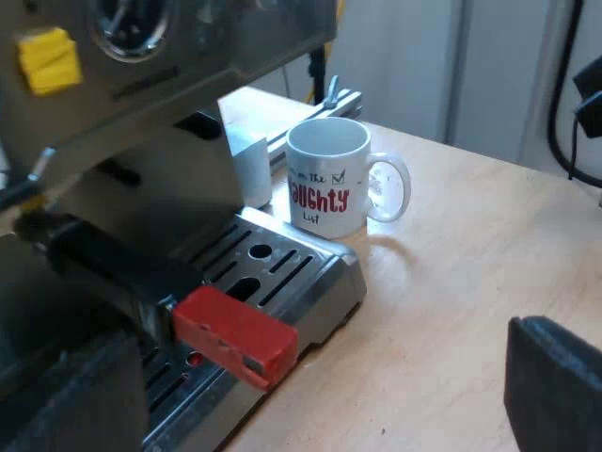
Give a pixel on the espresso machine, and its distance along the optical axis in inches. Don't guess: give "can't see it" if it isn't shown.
(141,104), 10.1 inches

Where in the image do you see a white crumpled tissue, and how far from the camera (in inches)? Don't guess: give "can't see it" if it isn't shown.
can't see it

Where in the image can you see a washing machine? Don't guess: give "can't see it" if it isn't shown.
can't see it

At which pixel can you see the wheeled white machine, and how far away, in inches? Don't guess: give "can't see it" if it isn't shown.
can't see it

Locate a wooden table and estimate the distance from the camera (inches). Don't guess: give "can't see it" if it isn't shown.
(451,282), 20.0 inches

